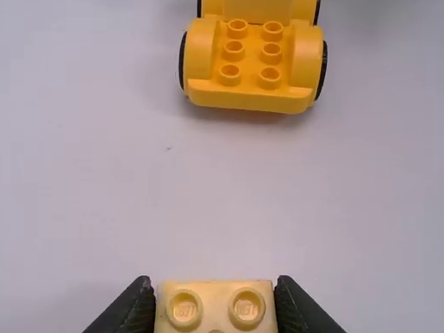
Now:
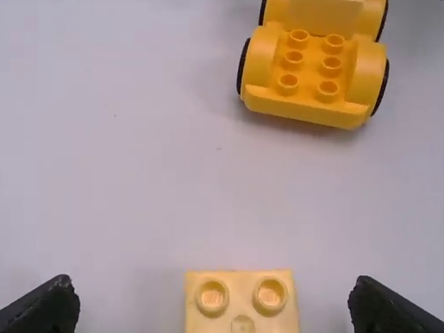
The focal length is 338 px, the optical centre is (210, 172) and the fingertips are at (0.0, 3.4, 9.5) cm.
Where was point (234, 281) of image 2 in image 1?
[208, 293]
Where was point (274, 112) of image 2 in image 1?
[220, 104]
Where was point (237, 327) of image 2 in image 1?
out of view
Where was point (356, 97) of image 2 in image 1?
[299, 81]
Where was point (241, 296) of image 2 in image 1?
[216, 309]
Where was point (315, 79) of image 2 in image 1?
[257, 67]
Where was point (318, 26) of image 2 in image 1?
[255, 14]
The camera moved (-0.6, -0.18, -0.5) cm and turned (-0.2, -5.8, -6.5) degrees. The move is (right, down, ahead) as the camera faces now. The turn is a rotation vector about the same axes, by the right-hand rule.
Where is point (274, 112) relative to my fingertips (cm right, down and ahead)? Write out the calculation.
In image 1: (220, 104)
Lens distortion: small
With the camera's turn undone = (220, 104) rotated by (0.2, 5.8, 6.5) degrees = (262, 106)
Shift in x = 262 − 274 = -12 px
Pixels from centre = 262 − 210 = 52 px
Depth = (focal length × move right − pixels from centre × move ahead) / shift = (338 × (-0.6) − 52 × (-0.5)) / (-12) = (-202.8 − (-26)) / (-12) = -176.8 / (-12) = 14.7 cm
Right of the camera = (x − centre x) × depth / focal length = (274 − 210) × 14.7 / 338 = 2.8 cm
Down from the camera = (y − centre y) × depth / focal length = (112 − 172) × 14.7 / 338 = -2.6 cm
From the fingertips = (right, down, depth) − fingertips = (2.8, -2.6, 14.7) − (0.0, 3.4, 9.5) = (2.8, -6.0, 5.2) cm
Between the fingers? no
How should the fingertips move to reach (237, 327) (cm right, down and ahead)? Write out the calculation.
In image 1: out of view, so can't triangulate
Depth ≈ 9.2 cm
Right of the camera = (x − centre x) × depth / focal length = (237 − 210) × 9.2 / 338 = 0.7 cm
Down from the camera = (y − centre y) × depth / focal length = (327 − 172) × 9.2 / 338 = 4.2 cm
From the fingertips = (right, down, depth) − fingertips = (0.7, 4.2, 9.2) − (0.0, 3.4, 9.5) = (0.7, 0.8, -0.3) cm
Between the fingers? yes
